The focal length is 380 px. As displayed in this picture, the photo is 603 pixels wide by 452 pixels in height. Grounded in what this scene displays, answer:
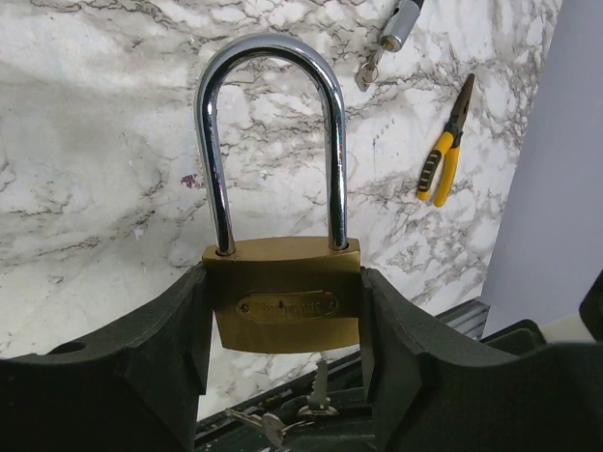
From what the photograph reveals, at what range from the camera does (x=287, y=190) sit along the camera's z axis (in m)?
0.316

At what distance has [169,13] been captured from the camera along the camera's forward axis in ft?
0.718

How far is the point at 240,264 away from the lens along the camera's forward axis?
0.440 feet

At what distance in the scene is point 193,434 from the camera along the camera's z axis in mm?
112

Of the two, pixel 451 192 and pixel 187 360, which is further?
pixel 451 192

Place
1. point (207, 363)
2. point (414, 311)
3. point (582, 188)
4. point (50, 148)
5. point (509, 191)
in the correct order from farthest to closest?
1. point (509, 191)
2. point (582, 188)
3. point (50, 148)
4. point (207, 363)
5. point (414, 311)

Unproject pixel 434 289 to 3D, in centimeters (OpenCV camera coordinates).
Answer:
(19.8, 9.4, 56.0)

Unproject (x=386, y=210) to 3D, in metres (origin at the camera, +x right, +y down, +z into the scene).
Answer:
(0.094, -0.018, 0.419)

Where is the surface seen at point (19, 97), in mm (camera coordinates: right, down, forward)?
(-138, -63, 185)

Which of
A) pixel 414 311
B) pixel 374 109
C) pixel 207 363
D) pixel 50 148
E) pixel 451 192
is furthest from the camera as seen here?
pixel 451 192

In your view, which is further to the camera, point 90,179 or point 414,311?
point 90,179

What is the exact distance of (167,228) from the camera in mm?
256

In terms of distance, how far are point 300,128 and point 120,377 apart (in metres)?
0.264

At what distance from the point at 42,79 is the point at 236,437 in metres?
0.334

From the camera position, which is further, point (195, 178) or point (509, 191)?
point (509, 191)

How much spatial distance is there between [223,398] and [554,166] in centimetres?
61.1

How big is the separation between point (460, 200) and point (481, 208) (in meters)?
0.082

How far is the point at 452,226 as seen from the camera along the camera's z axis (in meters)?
0.540

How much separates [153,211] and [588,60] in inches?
26.48

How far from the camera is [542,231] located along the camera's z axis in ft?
2.070

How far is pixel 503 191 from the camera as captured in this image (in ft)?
2.075

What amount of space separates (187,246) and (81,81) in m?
0.120

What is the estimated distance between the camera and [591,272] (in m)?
0.583
